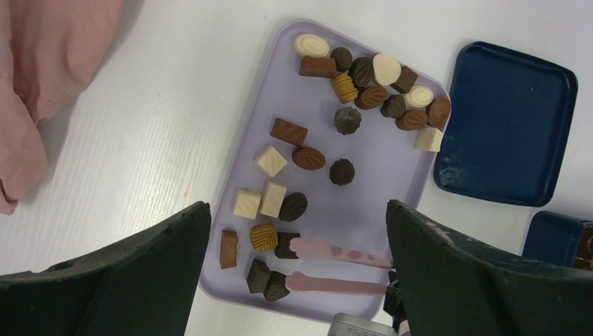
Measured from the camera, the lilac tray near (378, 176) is 14 in away.
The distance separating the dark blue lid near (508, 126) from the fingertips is 15 in.
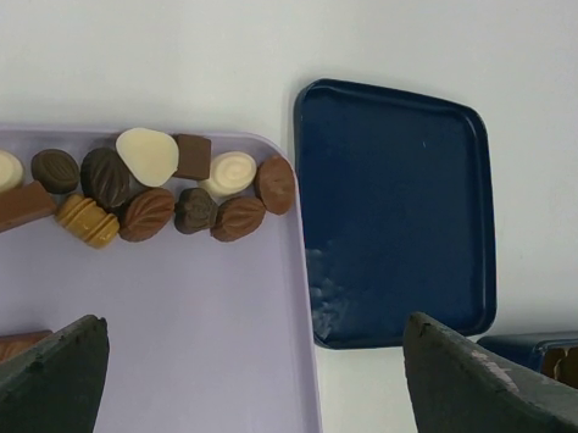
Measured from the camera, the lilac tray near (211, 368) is 12 in away.
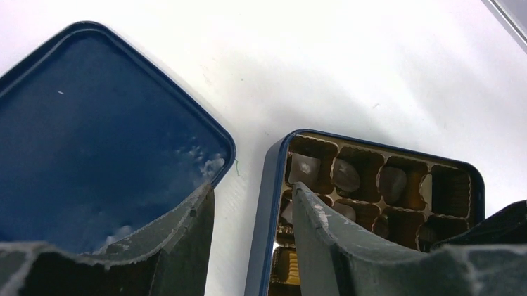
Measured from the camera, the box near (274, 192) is 9 in away.
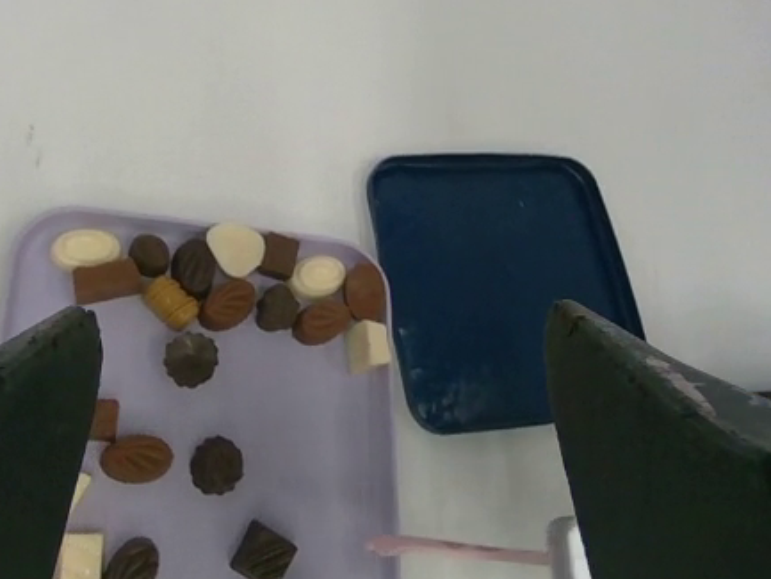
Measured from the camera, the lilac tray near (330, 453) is 17 in away.
